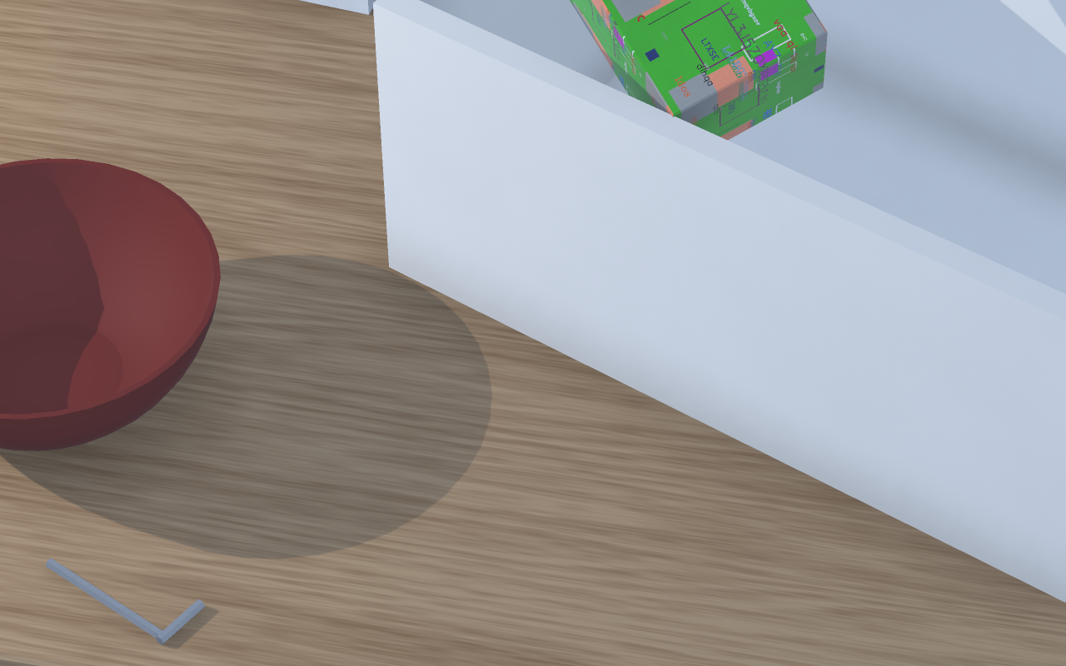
Question: Point (1002, 116) is how far from the camera? Tell me briefly.
Answer: Around 1.77 m.

Question: At what distance from the camera does the hex key seen at (125, 610) appear? Tell me briefly.
Answer: About 1.57 m.

Question: Point (504, 12) from the hex key seen at (125, 610), distance? Answer in a sentence.
Answer: They're about 0.35 m apart.

Question: Less than 0.87 m from the camera: is that where point (809, 292) is?
Answer: no

Question: Could you work out the distance between point (809, 292) and point (279, 422)? Answer in a sentence.
Answer: That's roughly 0.27 m.

Question: Roughly how far is point (388, 204) from point (854, 5) in the actual scene? Answer in a sentence.
Answer: That's roughly 0.27 m.

Question: In the actual world, point (771, 377) is how far from point (1002, 116)? Answer in a sentence.
Answer: They're about 0.25 m apart.

